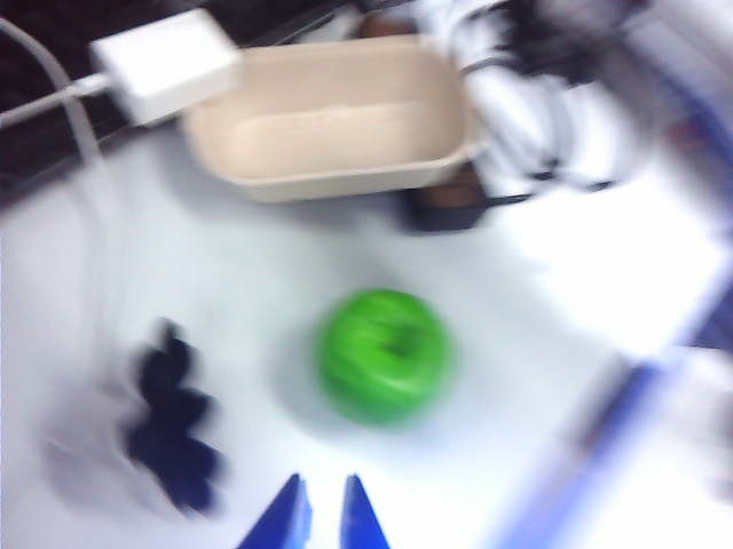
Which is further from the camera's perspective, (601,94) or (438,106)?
(601,94)

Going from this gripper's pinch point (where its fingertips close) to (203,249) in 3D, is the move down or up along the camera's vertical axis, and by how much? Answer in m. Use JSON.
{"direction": "up", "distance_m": 0.055}

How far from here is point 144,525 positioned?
26.3 cm

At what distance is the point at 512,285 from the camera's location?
0.414 metres

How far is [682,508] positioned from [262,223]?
0.365 metres

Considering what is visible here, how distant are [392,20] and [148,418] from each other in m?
0.371

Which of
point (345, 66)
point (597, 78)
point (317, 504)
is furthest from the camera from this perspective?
point (597, 78)

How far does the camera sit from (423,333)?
0.954 ft

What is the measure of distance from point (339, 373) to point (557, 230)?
267mm

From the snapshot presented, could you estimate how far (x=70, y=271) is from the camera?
0.302 meters

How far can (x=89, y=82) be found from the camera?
307 mm

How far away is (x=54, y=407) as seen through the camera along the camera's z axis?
0.271 m

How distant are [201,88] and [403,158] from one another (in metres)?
0.150

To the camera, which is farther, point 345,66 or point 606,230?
point 606,230

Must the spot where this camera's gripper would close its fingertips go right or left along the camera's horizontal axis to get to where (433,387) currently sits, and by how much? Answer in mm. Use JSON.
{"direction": "right", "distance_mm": 40}

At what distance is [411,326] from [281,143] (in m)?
0.184

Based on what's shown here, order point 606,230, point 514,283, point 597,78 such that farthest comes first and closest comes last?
point 597,78 → point 606,230 → point 514,283

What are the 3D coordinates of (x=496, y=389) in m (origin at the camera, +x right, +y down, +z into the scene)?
(0.085, 0.081, 0.369)

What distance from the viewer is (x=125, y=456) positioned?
0.273 m

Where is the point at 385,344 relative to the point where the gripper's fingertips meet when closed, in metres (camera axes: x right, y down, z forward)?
(0.014, -0.001, 0.186)

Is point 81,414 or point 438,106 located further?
point 438,106

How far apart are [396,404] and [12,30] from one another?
0.309 metres

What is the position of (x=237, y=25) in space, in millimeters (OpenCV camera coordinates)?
(-100, -181, 377)

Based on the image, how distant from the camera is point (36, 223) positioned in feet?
1.005

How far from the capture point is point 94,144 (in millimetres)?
312

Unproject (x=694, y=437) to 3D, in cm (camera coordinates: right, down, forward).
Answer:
(24.9, 12.7, 40.9)

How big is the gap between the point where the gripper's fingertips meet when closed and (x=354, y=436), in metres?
0.233
